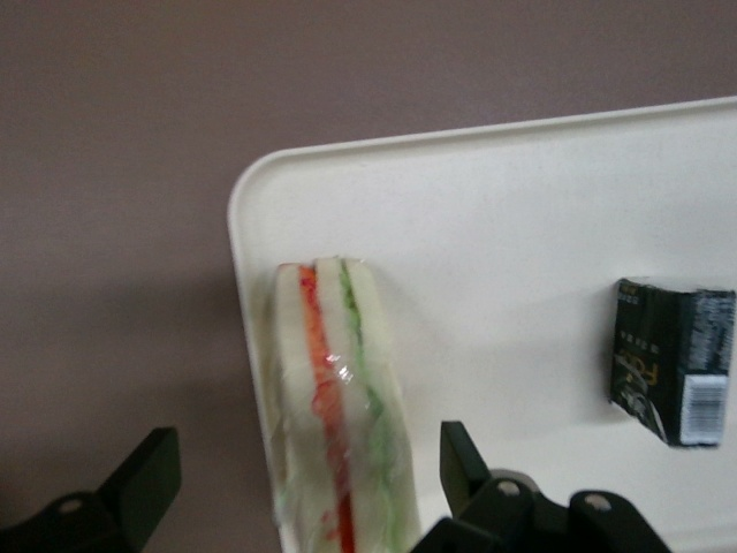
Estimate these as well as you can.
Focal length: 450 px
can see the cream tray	Y
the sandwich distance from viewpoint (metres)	0.165
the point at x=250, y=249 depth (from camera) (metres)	0.243
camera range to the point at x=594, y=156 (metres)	0.244
